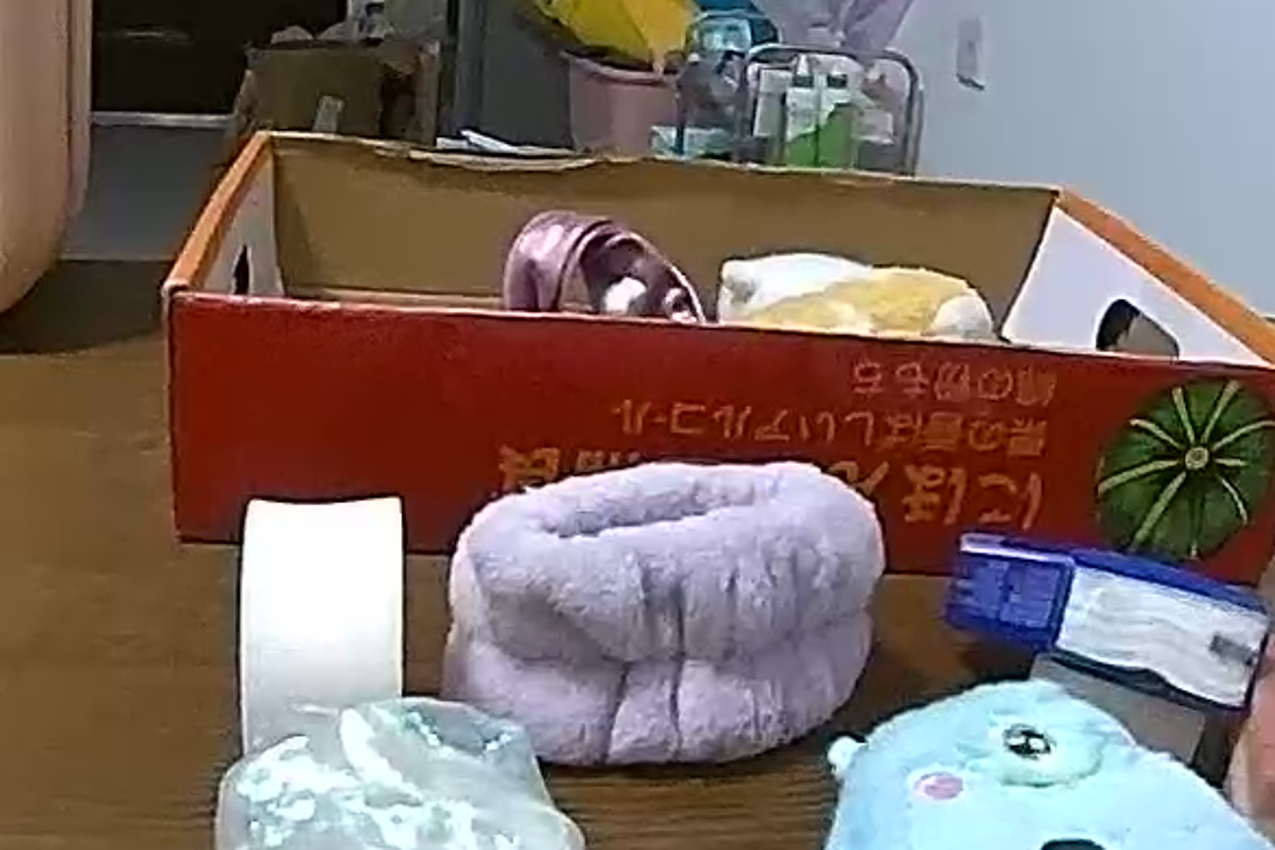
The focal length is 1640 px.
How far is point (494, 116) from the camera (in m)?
3.138
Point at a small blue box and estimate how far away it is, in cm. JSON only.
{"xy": [1110, 623], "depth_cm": 32.9}
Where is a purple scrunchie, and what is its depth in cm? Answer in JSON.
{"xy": [608, 267], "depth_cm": 48.2}
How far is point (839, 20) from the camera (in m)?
2.465
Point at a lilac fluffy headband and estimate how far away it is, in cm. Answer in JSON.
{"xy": [660, 634], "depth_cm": 33.7}
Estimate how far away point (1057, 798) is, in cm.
27.9
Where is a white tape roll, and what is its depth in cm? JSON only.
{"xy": [317, 599], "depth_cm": 30.2}
